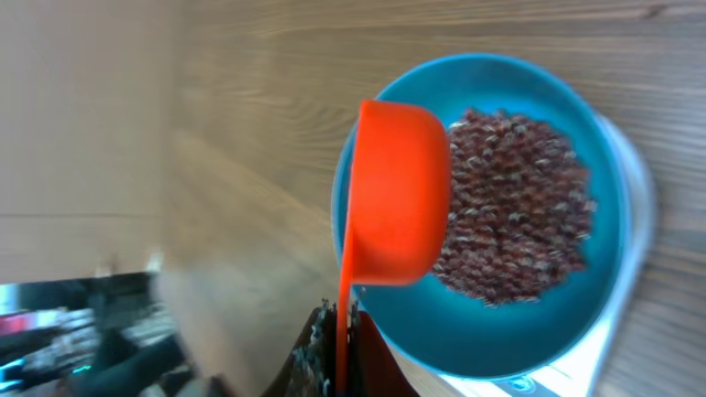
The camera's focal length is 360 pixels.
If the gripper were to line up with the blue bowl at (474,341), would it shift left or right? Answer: right
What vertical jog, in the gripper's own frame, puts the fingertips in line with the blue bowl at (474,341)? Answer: 8.9 cm down
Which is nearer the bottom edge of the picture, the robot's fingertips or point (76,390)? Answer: point (76,390)
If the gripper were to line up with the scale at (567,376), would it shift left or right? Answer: right
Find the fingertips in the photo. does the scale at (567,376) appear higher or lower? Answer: lower
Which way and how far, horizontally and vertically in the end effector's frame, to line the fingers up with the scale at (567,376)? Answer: 13.1 cm right, 11.7 cm down
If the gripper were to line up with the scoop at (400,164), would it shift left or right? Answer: right
